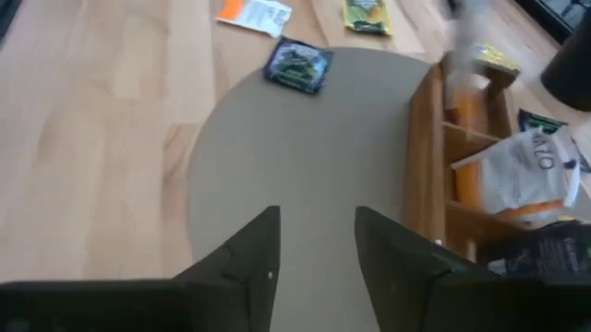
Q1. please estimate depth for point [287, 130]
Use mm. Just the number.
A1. 281

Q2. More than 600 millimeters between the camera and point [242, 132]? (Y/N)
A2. N

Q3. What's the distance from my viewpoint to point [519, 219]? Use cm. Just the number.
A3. 20.7

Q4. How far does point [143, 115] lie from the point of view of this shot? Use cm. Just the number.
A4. 26.5

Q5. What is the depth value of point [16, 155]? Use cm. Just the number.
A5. 22.7

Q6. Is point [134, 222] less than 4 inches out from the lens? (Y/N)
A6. N

